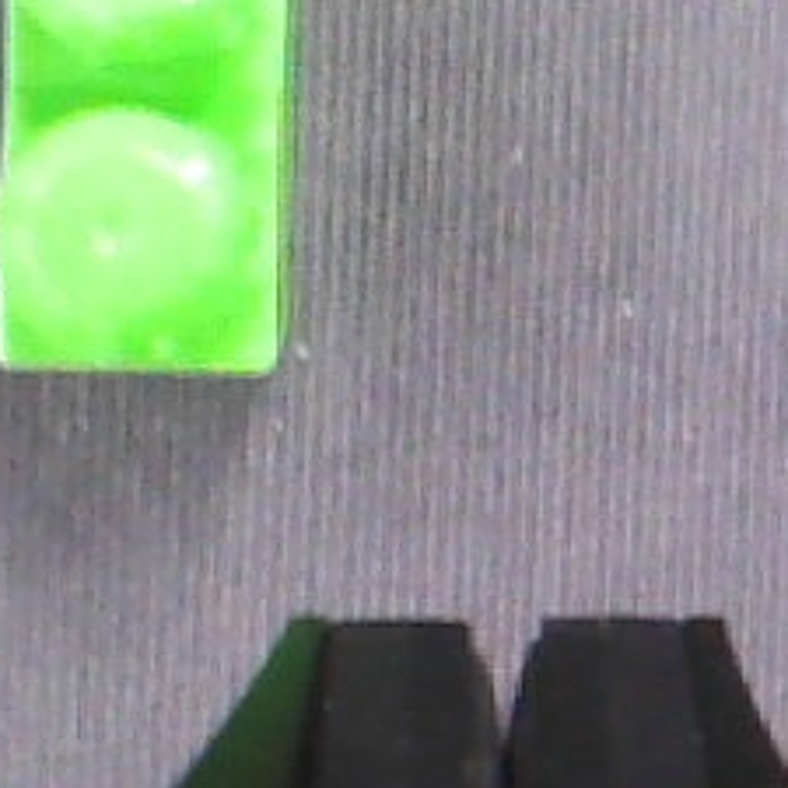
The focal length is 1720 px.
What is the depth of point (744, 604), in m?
0.234
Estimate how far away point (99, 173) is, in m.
0.181
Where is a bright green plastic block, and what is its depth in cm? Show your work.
Location: (138, 239)
Edge pixels: (8, 81), (288, 89)
Size in the image = sqrt((288 - 8)^2 + (89 - 81)^2) = 280 px
Actual size: about 3.1 cm
Distance = focal length * actual size / size in the image = 1720 * 3.1 / 280 = 19.0 cm
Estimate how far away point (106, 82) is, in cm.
19.3
